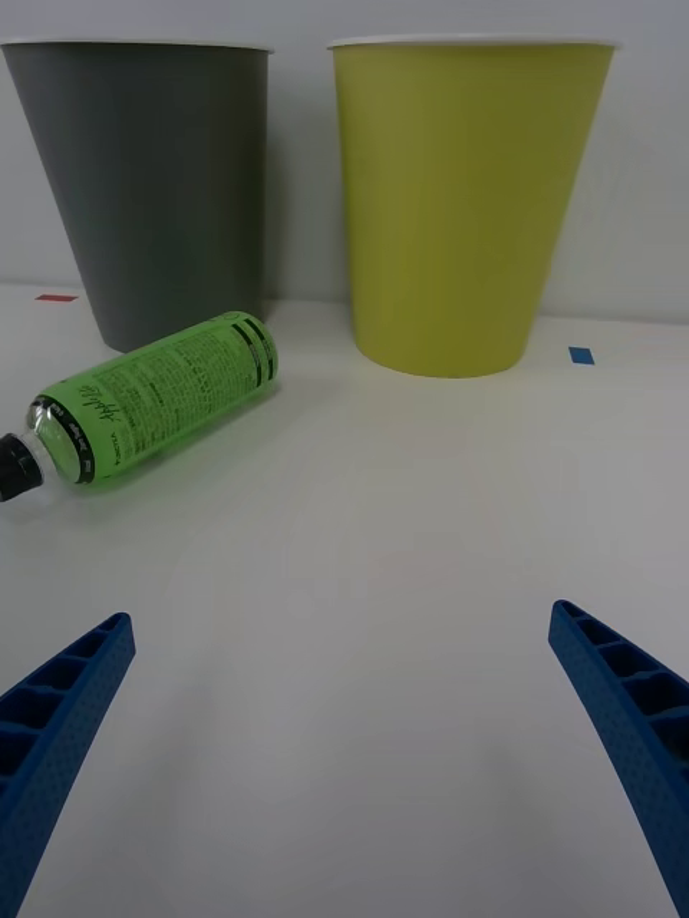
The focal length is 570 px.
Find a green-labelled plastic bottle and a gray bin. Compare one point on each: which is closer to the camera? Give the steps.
Green-labelled plastic bottle: at (151, 396), depth ≈ 33.3 cm
Gray bin: at (151, 181), depth ≈ 41.0 cm
Comparison: 33.3 < 41.0
Answer: green-labelled plastic bottle
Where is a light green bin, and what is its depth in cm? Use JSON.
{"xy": [460, 201], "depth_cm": 38.6}
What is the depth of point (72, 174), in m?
0.413
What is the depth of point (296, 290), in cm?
62.8
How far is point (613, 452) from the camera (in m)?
0.379
